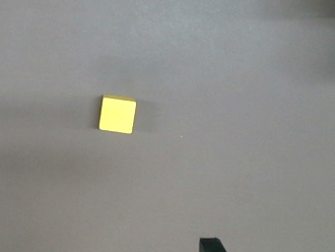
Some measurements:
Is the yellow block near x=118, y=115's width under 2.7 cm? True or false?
false

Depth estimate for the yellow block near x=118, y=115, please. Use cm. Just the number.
59.0

